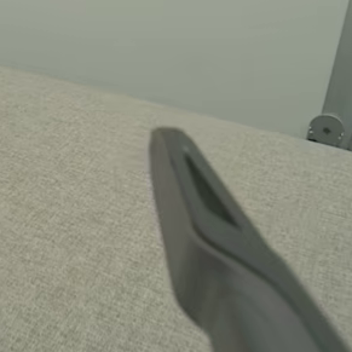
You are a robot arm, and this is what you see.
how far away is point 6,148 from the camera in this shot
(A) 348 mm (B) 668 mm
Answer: (A)
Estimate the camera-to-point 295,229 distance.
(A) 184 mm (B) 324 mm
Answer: (B)
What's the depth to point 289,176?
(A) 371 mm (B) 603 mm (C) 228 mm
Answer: (A)
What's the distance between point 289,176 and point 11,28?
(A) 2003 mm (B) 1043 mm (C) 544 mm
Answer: (C)
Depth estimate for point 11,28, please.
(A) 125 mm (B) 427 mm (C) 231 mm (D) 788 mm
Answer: (D)
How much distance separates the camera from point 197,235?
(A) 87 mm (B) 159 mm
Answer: (A)
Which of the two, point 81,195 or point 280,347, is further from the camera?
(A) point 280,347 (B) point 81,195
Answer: (B)
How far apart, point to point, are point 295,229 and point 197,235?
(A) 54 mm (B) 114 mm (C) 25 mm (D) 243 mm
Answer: (D)
